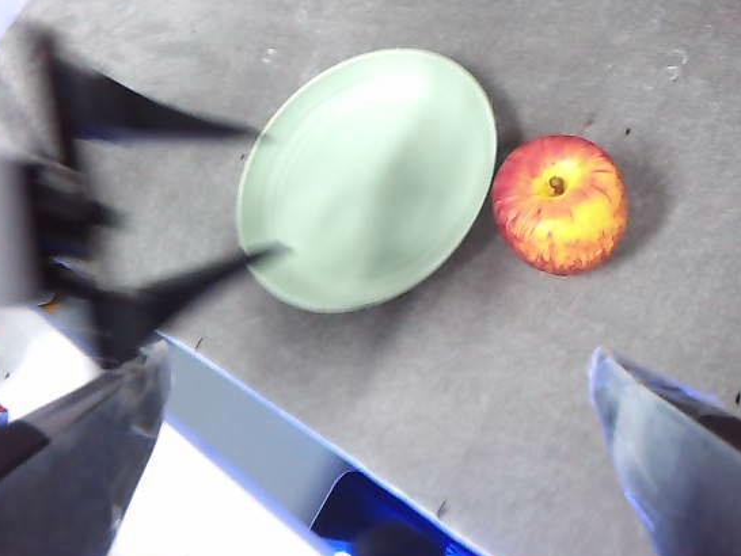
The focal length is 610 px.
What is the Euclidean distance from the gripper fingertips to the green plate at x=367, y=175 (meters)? 0.325m
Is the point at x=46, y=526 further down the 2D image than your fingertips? yes
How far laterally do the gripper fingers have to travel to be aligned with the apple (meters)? right: 0.089m
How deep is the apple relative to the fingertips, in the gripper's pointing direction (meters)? 0.184m
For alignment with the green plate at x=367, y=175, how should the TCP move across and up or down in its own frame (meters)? left: 0.013m, down: 0.041m
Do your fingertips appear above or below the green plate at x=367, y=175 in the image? below
